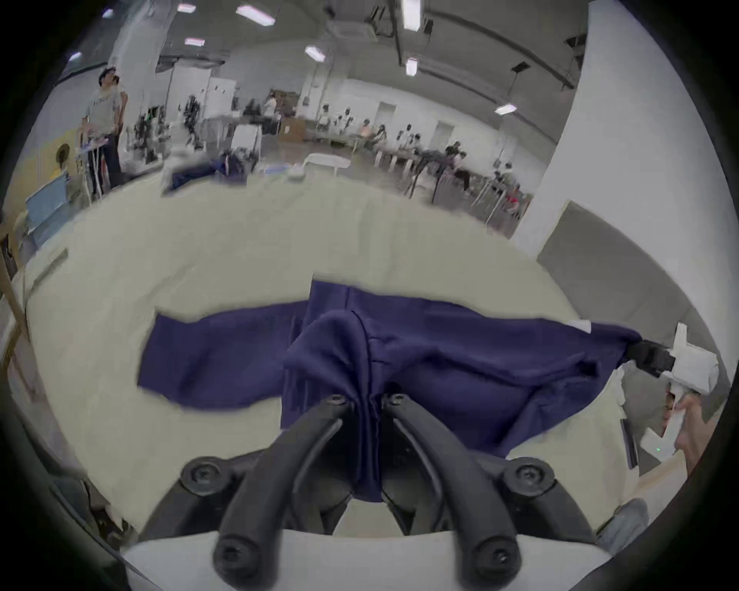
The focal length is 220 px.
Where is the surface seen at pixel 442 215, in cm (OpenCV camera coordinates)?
(31.1, -34.5, 86.2)

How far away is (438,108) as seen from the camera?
18.412 feet

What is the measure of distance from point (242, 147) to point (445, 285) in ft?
2.910

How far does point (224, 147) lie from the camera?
136.24 inches

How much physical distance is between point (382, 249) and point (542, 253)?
3.237 ft

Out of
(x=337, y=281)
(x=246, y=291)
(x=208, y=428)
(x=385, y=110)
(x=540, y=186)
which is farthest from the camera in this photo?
(x=385, y=110)

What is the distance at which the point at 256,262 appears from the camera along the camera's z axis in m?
0.328

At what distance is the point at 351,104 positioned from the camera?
5888mm

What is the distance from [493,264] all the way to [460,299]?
12.67 inches

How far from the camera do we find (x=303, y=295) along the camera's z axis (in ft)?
1.002

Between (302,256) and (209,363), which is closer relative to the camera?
(209,363)

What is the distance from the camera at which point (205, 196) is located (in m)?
0.461

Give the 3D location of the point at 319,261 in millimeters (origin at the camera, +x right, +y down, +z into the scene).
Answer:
(-88, -61, 374)

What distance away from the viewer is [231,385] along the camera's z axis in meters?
0.153

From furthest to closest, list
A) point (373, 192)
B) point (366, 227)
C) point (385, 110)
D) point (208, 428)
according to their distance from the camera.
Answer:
point (385, 110) → point (373, 192) → point (366, 227) → point (208, 428)

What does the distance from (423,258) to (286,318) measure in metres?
0.355

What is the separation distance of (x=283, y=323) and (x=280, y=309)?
0.202 feet

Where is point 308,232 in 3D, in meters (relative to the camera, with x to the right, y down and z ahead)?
(-0.128, -0.134, 0.438)

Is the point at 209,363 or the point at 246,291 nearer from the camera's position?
the point at 209,363

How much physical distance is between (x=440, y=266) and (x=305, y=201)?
1.331 ft

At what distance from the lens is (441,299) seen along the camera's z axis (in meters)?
0.393

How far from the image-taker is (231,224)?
387mm
